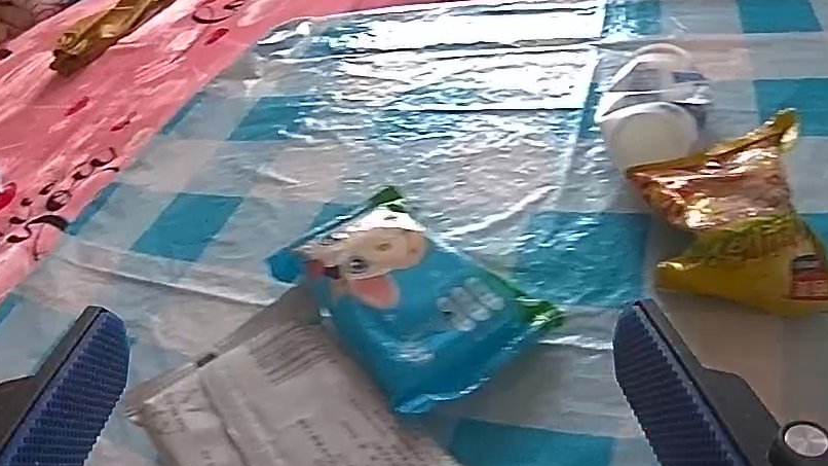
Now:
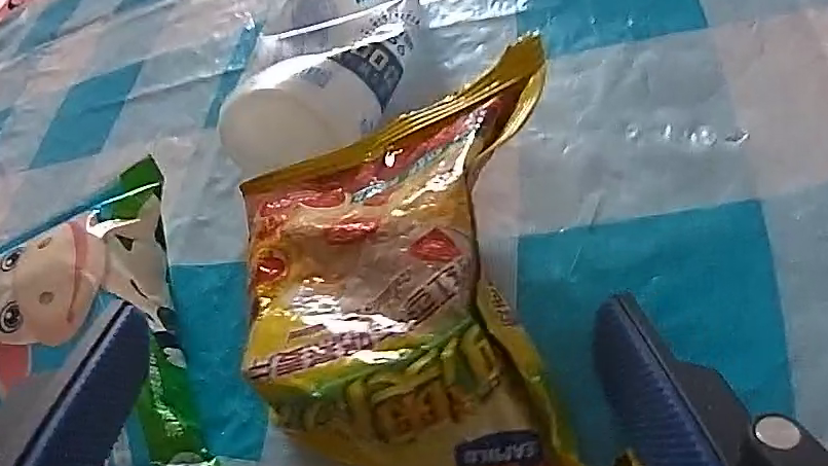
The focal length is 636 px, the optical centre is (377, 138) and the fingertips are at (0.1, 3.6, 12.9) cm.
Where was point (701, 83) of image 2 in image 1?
out of view
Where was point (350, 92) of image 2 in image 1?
[690, 124]
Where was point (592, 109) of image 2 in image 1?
[803, 163]
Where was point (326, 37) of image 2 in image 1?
[658, 97]
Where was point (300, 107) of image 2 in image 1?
[667, 125]
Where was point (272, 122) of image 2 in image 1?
[650, 131]
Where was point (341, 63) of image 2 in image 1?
[683, 108]
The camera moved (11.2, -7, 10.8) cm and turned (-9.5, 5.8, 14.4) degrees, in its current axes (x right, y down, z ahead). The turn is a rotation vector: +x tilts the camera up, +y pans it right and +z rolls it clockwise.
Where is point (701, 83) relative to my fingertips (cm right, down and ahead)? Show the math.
In image 1: out of view, so can't triangulate
Estimated depth ~ 14.5 cm
Right of the camera ~ 8.2 cm
Down from the camera ~ -1.4 cm
From the fingertips = (right, down, depth) - fingertips = (8.2, -1.4, 14.5) - (0.1, 3.6, 12.9) = (8.1, -5.0, 1.6) cm
Would closing now pinch that exact spot? no
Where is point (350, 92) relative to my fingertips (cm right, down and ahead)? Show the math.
In image 1: (690, 124)
Lens distortion: too large to triangulate
Estimated depth ~ 16.3 cm
Right of the camera = (x - centre x) * depth / focal length = (350 - 377) * 16.3 / 636 = -0.7 cm
Down from the camera = (y - centre y) * depth / focal length = (92 - 138) * 16.3 / 636 = -1.2 cm
From the fingertips = (right, down, depth) - fingertips = (-0.7, -1.2, 16.3) - (0.1, 3.6, 12.9) = (-0.8, -4.8, 3.4) cm
Would closing now pinch that exact spot? no
